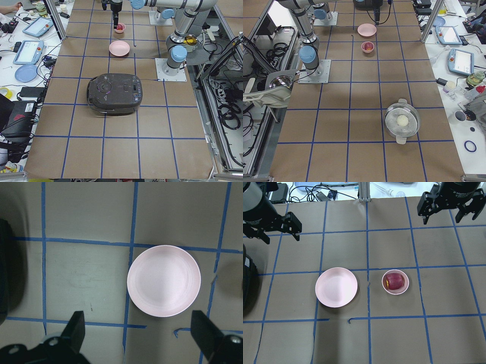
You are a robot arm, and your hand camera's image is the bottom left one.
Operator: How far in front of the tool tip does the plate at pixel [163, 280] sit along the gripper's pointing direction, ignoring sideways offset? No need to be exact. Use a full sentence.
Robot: Ignoring sideways offset, the plate at pixel [163, 280] is ahead of the fingertips along the approach axis by 34 cm.
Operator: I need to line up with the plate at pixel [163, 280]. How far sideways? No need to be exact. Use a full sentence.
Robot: Taken left-right from the claw, the plate at pixel [163, 280] is located 9 cm to the right.
